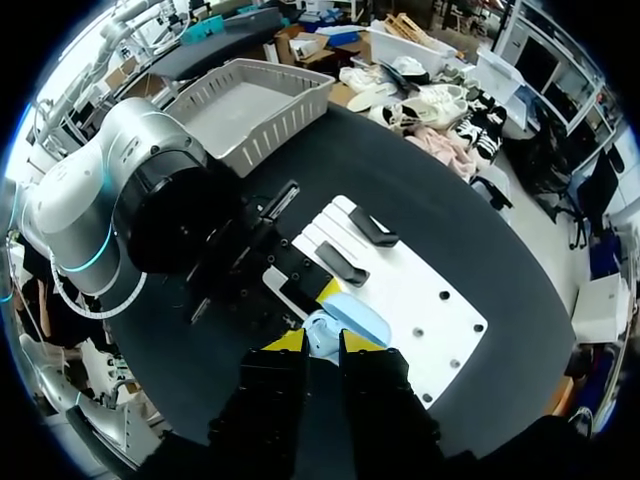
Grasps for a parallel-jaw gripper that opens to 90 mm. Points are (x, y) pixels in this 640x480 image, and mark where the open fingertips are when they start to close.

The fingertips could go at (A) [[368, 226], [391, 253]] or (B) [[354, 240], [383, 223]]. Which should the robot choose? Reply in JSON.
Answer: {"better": "B", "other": "finger_hits_object"}

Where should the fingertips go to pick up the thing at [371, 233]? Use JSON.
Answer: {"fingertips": [[360, 244], [380, 221]]}

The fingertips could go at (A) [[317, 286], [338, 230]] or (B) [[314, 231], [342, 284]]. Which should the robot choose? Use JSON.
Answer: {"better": "A", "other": "finger_hits_object"}

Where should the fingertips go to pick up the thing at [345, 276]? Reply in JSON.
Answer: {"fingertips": [[329, 280], [351, 254]]}

